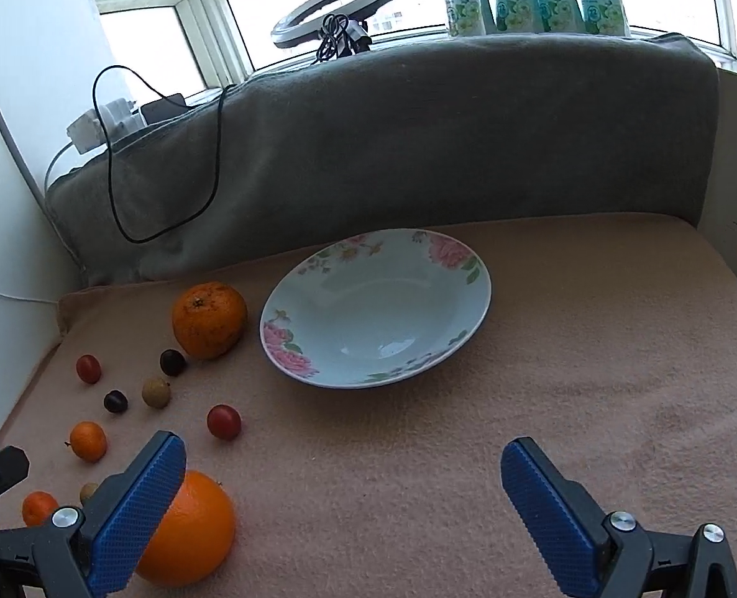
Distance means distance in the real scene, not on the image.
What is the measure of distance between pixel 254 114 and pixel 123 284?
12.78 inches

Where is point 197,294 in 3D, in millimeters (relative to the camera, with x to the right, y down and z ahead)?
(-149, -6, 312)

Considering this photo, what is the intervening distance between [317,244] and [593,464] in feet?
1.049

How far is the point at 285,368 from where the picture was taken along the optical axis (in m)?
0.248

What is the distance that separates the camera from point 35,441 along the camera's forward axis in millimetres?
283

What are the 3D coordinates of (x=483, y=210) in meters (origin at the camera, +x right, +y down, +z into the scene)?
(0.112, -0.087, 0.352)

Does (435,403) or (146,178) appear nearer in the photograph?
(435,403)

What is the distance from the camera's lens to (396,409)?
9.38 inches

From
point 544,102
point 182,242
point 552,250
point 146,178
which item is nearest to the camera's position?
point 544,102

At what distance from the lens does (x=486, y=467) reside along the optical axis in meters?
0.191

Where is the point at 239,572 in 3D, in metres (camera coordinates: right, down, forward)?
(-0.070, 0.153, 0.165)

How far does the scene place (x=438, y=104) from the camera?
0.287 meters

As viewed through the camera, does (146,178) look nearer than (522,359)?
No

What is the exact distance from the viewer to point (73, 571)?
0.039 m

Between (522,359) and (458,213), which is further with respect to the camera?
(458,213)

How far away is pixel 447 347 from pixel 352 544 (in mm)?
129

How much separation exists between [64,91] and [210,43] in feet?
1.895

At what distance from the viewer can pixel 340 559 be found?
165 millimetres

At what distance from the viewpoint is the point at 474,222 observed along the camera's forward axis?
0.363 metres

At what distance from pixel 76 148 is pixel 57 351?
0.978 feet

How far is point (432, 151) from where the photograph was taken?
0.315 meters

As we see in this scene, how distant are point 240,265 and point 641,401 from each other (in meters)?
0.401

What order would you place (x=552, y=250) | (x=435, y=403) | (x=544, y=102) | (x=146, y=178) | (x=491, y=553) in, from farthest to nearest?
(x=146, y=178), (x=552, y=250), (x=544, y=102), (x=435, y=403), (x=491, y=553)
